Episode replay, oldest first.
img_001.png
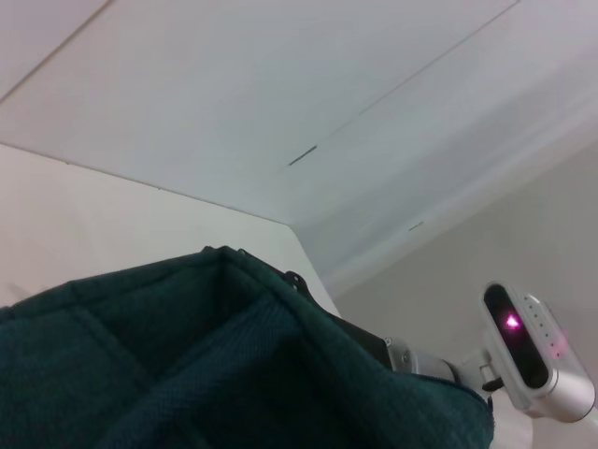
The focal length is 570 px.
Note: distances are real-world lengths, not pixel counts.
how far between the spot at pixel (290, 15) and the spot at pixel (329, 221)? 58 cm.
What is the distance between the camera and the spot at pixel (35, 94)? 41 cm.
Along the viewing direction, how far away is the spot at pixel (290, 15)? 46 cm.
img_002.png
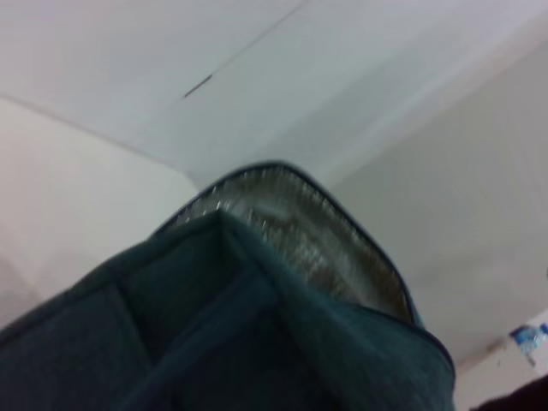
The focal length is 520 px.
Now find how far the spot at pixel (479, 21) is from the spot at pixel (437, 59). 10 cm.
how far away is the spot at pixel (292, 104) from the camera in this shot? 85 cm.
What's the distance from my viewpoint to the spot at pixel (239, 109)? 75 cm.
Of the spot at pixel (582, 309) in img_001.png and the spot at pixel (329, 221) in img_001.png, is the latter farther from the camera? No.
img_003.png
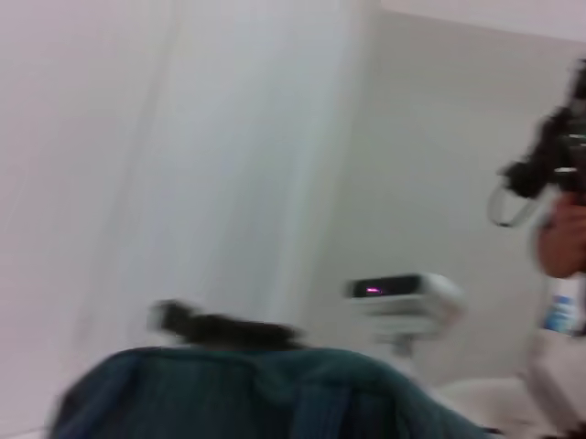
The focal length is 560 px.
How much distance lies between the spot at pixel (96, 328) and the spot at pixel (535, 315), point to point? 133 cm.
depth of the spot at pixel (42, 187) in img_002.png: 44 cm.
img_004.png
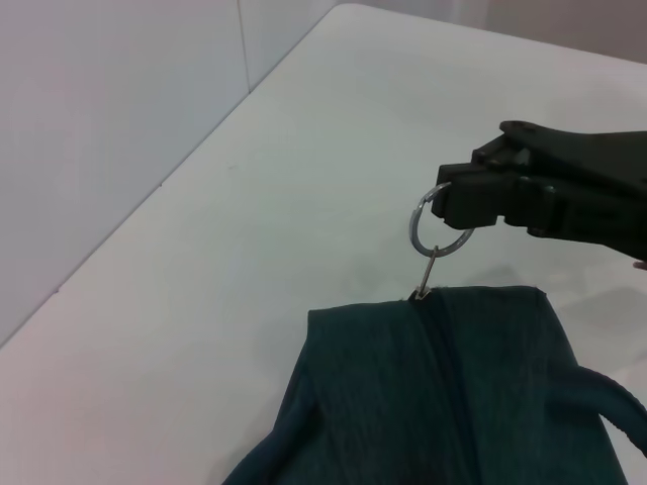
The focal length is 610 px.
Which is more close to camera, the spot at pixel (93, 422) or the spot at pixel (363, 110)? The spot at pixel (93, 422).
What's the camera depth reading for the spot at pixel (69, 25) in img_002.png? 43 cm.
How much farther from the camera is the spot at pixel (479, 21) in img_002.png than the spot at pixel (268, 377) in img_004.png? 59 cm.
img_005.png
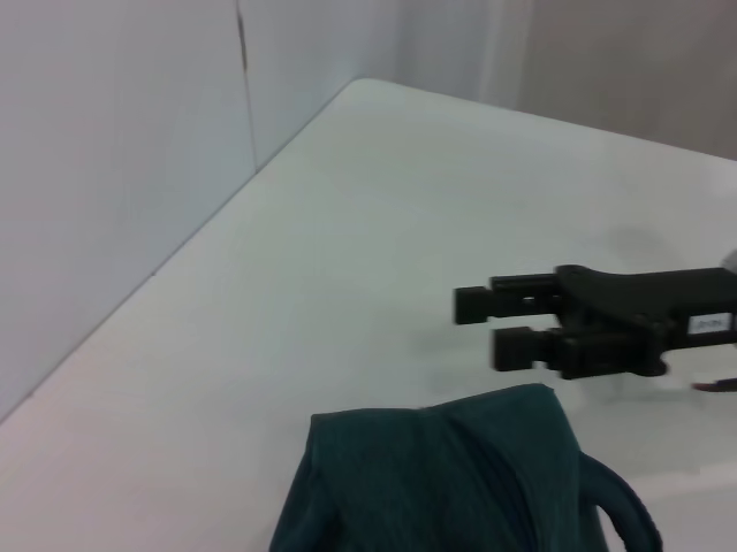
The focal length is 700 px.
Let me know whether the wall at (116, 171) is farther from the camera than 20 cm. Yes.
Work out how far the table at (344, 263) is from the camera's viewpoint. 57 cm.
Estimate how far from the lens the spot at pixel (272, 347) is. 50 cm.
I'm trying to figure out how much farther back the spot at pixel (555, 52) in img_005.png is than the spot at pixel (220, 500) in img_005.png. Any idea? 70 cm.
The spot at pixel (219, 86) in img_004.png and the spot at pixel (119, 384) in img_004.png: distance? 29 cm.
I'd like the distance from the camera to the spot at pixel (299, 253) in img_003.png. 151 cm.
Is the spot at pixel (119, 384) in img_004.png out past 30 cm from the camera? Yes.
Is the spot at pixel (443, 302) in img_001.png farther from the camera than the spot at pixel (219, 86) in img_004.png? Yes.
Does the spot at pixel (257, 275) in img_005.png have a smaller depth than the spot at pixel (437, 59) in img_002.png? Yes.
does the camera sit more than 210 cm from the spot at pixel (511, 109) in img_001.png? No.
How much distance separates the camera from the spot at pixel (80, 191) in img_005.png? 44 cm.
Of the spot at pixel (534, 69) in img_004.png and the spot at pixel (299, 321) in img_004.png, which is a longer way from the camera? The spot at pixel (534, 69) in img_004.png.
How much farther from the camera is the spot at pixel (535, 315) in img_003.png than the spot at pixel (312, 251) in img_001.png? 48 cm.
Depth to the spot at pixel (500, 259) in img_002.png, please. 156 cm.
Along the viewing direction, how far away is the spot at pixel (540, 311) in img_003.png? 162 cm.
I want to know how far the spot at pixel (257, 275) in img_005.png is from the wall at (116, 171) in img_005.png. 13 cm.
